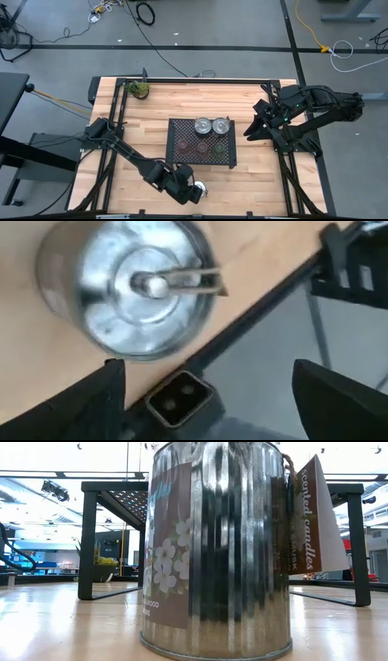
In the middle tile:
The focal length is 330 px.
Input: to reach the shiny silver metal candle holder at column 129, row 277 the gripper should move how much each direction in its frame
No need to be exact. Reply in plain English.
Output: Looks like 35 mm to the left, 21 mm up and 55 mm forward.
